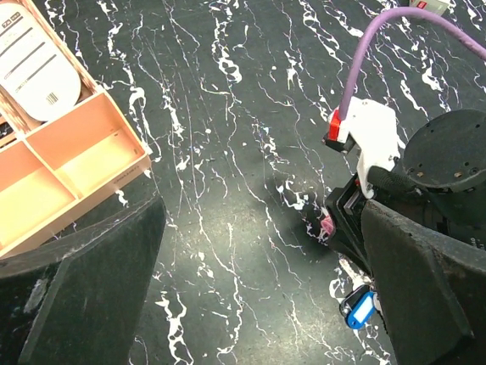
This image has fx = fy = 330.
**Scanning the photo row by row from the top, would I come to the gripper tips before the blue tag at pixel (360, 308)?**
Yes.

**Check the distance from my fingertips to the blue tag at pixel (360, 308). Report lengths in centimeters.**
30.5 centimetres.

